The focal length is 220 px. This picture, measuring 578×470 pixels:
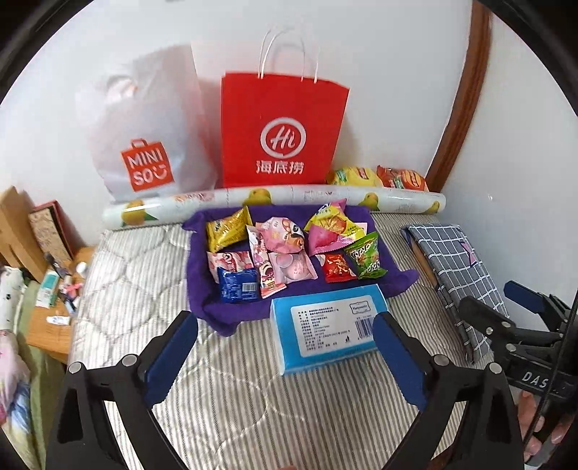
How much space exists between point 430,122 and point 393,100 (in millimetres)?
177

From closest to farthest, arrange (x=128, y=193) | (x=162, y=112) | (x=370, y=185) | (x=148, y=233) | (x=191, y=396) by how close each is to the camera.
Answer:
(x=191, y=396)
(x=162, y=112)
(x=128, y=193)
(x=148, y=233)
(x=370, y=185)

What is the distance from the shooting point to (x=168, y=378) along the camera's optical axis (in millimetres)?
72

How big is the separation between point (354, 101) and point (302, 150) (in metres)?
0.224

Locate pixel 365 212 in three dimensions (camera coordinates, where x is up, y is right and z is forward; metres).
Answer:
(0.083, 0.169, 0.443)

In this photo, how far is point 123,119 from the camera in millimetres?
236

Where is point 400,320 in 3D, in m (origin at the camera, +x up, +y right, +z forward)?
(-0.118, 0.198, 0.332)

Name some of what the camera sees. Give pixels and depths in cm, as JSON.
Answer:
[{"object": "blue tissue pack", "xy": [325, 325], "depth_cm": 25.1}, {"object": "yellow packet", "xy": [228, 230], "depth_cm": 35.1}, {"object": "red paper bag", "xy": [281, 130], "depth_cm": 35.8}, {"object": "purple cloth", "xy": [202, 289], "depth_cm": 28.4}, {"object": "green packet", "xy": [366, 254], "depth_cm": 35.0}, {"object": "rolled mat", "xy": [275, 201], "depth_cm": 41.3}]

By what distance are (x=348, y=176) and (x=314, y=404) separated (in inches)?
19.31

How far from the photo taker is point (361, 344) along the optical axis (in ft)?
0.787

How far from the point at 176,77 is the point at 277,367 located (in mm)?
445

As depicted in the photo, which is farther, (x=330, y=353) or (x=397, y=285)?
(x=397, y=285)

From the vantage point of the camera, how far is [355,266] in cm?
37.3

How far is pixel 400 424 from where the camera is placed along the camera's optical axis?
0.697ft

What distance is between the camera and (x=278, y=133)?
0.362m

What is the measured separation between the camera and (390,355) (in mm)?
86

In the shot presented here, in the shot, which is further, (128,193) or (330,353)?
(128,193)

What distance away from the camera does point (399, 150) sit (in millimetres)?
570
